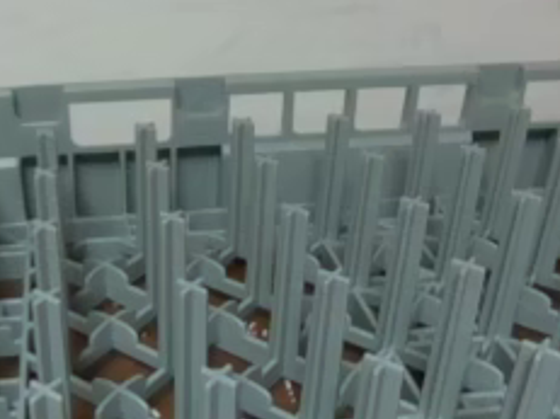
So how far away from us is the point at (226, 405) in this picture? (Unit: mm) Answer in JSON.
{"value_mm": 237}
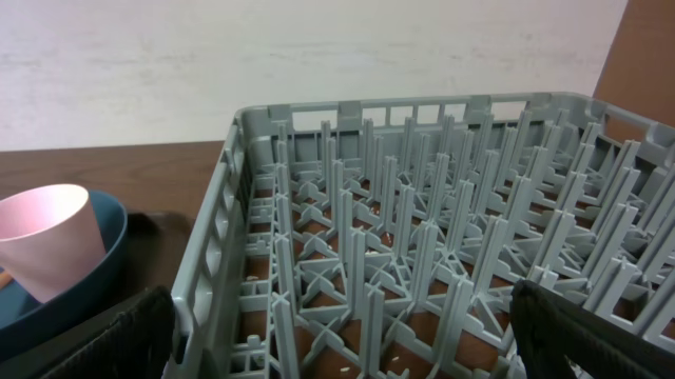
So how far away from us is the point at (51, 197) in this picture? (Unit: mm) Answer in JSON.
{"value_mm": 297}
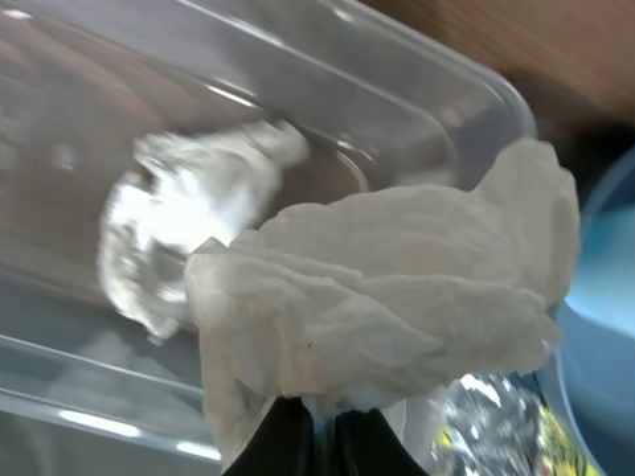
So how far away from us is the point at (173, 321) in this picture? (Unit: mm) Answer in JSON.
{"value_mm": 188}
